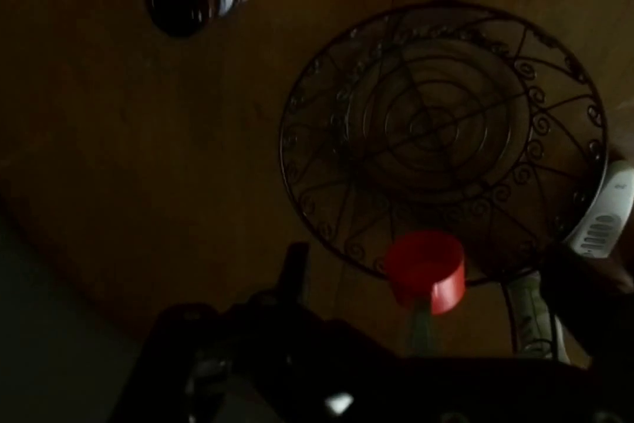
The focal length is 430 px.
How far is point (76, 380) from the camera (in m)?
0.83
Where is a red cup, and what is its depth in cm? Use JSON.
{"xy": [424, 260], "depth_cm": 28.5}
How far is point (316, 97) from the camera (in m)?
0.51
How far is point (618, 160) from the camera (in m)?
0.48
